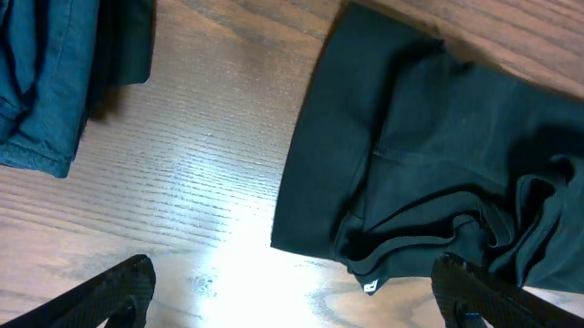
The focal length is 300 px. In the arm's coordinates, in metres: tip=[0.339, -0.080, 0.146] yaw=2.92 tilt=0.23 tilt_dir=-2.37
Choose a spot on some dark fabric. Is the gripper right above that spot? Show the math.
Dark fabric: at (434, 169)
Going straight down, the gripper lands at: (268, 155)
Offset right in the image ≈ 0.144 m
Offset up in the image ≈ -0.012 m
Image right, in the arm's axes = (cos(yaw), sin(yaw)) = (cos(2.92), sin(2.92)) = (-0.976, 0.220)
Image up, in the arm's axes = (-sin(yaw), cos(yaw)) = (-0.220, -0.976)
Move = offset right × image right + offset up × image up = 0.144 × (-0.976, 0.220) + (-0.012) × (-0.220, -0.976) = (-0.138, 0.043) m
Target = tip + move = (0.339, -0.080) + (-0.138, 0.043) = (0.201, -0.037) m
Distance to move = √((-0.138)² + 0.043²) = 0.145 m
Lined up (within 0.02 m)? 0.145 ≥ 0.02, so no
